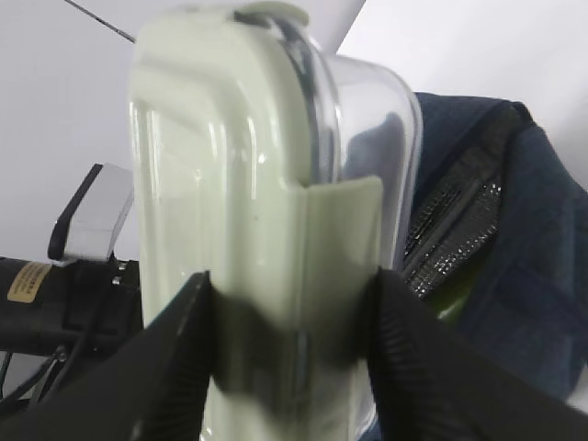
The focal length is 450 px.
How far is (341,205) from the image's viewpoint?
0.096m

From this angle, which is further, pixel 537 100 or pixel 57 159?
pixel 57 159

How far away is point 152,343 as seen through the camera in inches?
3.20

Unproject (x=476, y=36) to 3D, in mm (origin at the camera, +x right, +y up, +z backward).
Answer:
(202, 188, -508)

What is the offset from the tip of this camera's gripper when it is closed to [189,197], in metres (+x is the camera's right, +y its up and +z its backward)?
(-0.029, 0.027, -0.005)

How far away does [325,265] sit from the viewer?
0.098m

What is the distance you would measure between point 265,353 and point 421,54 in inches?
21.36

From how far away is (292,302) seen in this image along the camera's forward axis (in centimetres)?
9.8

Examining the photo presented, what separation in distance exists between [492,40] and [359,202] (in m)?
0.470

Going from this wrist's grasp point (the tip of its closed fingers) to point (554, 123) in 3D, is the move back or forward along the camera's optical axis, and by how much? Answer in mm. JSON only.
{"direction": "forward", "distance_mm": 277}

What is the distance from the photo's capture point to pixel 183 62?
0.118 m

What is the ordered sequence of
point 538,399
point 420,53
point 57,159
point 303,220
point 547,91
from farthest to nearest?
1. point 57,159
2. point 420,53
3. point 547,91
4. point 303,220
5. point 538,399

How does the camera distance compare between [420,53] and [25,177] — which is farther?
[25,177]

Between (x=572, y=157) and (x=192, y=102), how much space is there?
1.194 ft

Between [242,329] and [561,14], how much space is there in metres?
0.475

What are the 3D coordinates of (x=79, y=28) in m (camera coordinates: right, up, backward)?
(-0.424, 0.342, -0.890)

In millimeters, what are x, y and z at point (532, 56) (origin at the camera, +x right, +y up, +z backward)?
(229, 143, -441)

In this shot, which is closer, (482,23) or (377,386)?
(377,386)

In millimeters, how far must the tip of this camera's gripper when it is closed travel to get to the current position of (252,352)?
21

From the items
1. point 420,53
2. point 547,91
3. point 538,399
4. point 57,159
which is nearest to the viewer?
point 538,399

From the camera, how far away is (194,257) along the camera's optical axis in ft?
0.428

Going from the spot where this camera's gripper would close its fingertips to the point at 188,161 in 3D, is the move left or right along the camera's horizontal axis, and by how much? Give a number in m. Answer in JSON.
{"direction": "left", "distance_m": 0.028}

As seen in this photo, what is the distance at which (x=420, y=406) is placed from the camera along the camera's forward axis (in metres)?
0.073

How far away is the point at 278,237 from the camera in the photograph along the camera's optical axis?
9.6cm

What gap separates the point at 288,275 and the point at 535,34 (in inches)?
18.21

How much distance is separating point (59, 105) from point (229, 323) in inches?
39.10

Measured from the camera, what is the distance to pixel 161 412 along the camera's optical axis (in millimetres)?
65
